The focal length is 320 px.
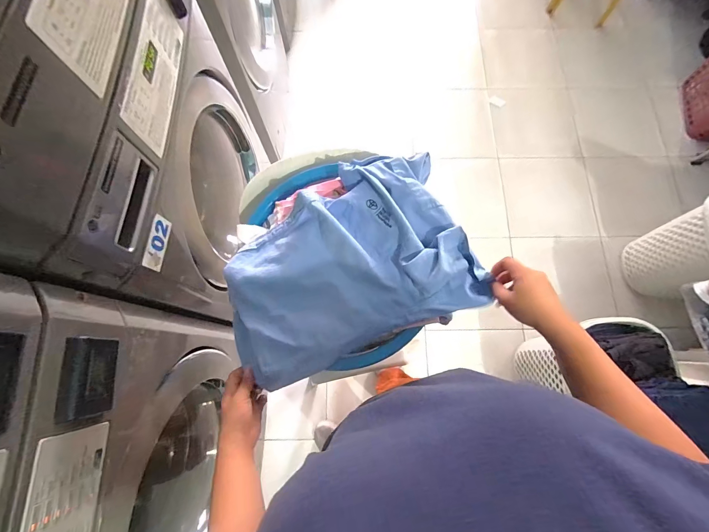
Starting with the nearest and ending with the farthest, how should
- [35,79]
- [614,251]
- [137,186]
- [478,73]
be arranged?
[35,79], [137,186], [614,251], [478,73]

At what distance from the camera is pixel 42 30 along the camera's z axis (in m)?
0.347

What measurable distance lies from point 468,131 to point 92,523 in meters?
1.703

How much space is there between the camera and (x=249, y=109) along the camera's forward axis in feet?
3.386

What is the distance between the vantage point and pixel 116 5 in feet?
1.472

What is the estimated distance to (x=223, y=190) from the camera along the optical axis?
1001mm

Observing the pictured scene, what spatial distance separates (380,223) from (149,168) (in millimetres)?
387

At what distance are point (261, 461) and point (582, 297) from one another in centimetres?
143.5

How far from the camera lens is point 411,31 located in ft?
5.525

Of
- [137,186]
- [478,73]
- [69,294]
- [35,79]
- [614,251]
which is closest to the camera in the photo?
[35,79]

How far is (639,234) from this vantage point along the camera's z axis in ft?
4.437

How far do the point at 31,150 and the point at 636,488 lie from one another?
0.582 metres

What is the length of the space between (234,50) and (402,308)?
89.0cm

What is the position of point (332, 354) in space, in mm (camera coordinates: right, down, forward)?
(-35, 144, 526)

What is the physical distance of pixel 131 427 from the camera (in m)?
0.498

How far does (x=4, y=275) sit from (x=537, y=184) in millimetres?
1725

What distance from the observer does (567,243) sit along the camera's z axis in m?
1.439

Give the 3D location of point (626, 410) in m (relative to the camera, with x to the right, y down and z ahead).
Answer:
(0.302, 0.161, 0.361)

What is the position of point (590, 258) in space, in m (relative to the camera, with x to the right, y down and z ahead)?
(1.014, -0.033, 1.396)

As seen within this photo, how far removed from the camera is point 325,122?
161.9cm

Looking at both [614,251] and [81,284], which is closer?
[81,284]

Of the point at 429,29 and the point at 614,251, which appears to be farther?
the point at 429,29
